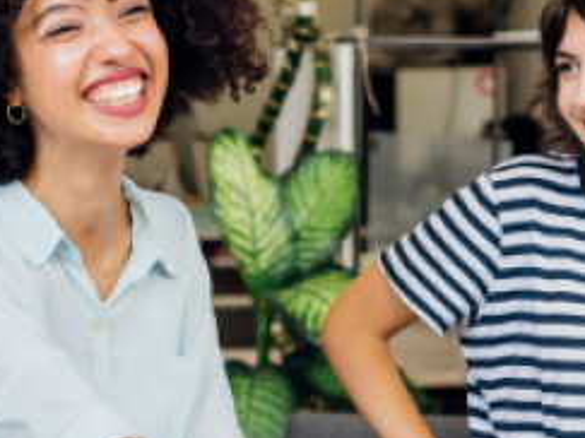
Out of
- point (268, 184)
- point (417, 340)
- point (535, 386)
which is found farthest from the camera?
point (417, 340)

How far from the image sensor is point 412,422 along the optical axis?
6.26ft

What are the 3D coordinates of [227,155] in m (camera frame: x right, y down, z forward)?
(-0.13, -0.13, 2.68)

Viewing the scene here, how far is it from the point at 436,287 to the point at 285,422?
0.71m

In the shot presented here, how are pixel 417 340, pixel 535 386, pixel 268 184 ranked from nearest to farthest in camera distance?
1. pixel 535 386
2. pixel 268 184
3. pixel 417 340

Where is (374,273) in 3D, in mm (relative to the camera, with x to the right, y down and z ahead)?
(124, 82, 1956)

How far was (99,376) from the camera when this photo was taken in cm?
135

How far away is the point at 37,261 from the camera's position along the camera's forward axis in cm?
134

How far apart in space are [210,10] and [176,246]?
0.38 m

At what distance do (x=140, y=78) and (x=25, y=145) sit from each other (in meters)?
0.16

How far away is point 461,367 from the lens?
14.0 ft

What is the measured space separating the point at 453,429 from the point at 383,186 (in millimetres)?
2090

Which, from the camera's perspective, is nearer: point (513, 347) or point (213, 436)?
point (213, 436)

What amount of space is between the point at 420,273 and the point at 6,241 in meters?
0.66

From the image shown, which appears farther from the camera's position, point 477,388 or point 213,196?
point 213,196

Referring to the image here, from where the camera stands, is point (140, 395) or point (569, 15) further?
point (569, 15)

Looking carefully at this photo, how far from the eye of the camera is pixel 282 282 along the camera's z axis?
107 inches

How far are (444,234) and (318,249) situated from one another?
3.09 ft

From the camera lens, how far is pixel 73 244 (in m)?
1.41

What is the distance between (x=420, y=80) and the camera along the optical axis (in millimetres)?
7316

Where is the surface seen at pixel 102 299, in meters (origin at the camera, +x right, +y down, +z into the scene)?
(-0.20, 0.09, 1.40)

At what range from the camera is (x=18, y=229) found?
1.36m

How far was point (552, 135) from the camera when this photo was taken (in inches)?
72.8
